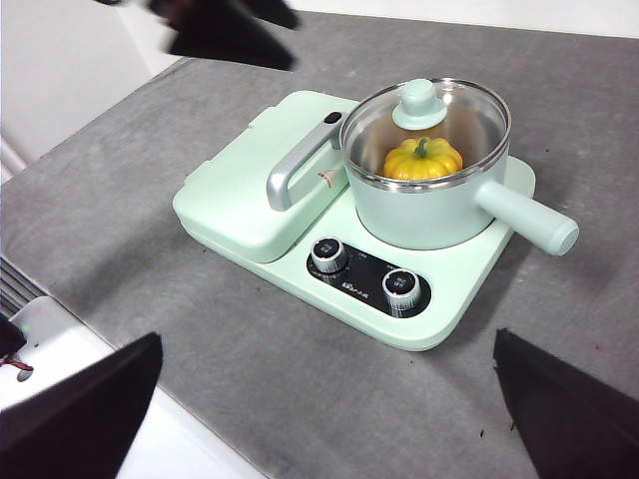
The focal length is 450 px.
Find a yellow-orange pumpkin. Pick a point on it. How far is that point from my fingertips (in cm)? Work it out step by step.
Where the fingertips would meet: pixel (331, 346), depth ≈ 12.3 cm
Yellow-orange pumpkin: pixel (421, 159), depth ≈ 45.3 cm
Ahead = object depth - fingertip depth = 45.3 - 12.3 = 33.0 cm
Right of the fingertips ≈ 9.4 cm
Down from the fingertips ≈ -10.9 cm
Distance = sqrt(ahead^2 + right^2 + down^2) = sqrt(33.0^2 + 9.4^2 + (-10.9)^2) = 36.0 cm
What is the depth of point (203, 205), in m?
0.513
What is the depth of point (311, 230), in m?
0.493
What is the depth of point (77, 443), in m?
0.088
